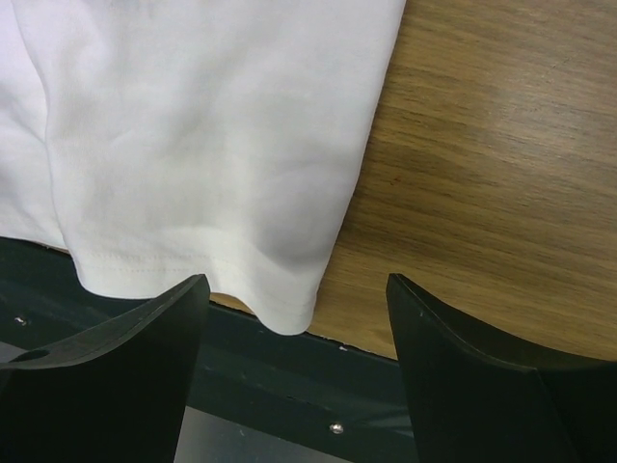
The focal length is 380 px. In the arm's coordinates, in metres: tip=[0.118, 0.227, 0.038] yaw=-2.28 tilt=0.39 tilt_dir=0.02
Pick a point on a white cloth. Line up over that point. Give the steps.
White cloth: at (183, 137)
Where the gripper would land: (311, 248)
Offset right in the image ≈ -0.052 m
Offset up in the image ≈ 0.048 m
Image right, in the arm's axes = (cos(yaw), sin(yaw)) = (cos(-2.28), sin(-2.28)) = (-0.651, -0.759)
Image up, in the arm's axes = (-sin(yaw), cos(yaw)) = (0.759, -0.651)
Move = offset right · image right + offset up · image up = -0.052 · (-0.651, -0.759) + 0.048 · (0.759, -0.651) = (0.070, 0.008) m
Target = tip + move = (0.118, 0.227) + (0.070, 0.008) = (0.188, 0.235) m
Length of the move = √(0.070² + 0.008²) = 0.070 m
Lined up before the move (within 0.02 m)? 0.070 ≥ 0.02, so no
